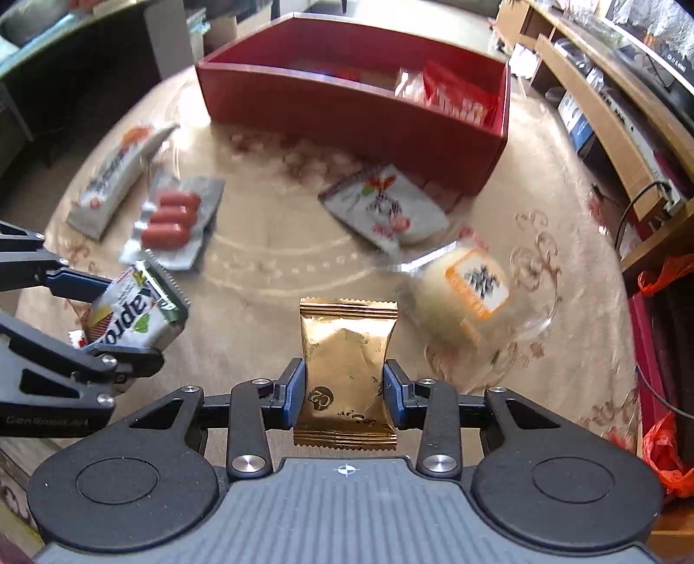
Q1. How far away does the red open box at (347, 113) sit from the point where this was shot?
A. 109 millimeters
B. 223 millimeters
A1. B. 223 millimeters

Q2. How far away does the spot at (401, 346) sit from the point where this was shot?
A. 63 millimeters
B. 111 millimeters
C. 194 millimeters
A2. C. 194 millimeters

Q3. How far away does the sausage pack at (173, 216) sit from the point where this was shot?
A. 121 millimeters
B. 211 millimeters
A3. B. 211 millimeters

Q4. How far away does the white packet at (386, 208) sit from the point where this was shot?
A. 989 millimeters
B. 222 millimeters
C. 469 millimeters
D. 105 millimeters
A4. B. 222 millimeters

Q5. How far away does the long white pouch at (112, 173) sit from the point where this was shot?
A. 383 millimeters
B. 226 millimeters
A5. B. 226 millimeters

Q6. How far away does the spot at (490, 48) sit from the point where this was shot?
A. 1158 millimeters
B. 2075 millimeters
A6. A. 1158 millimeters

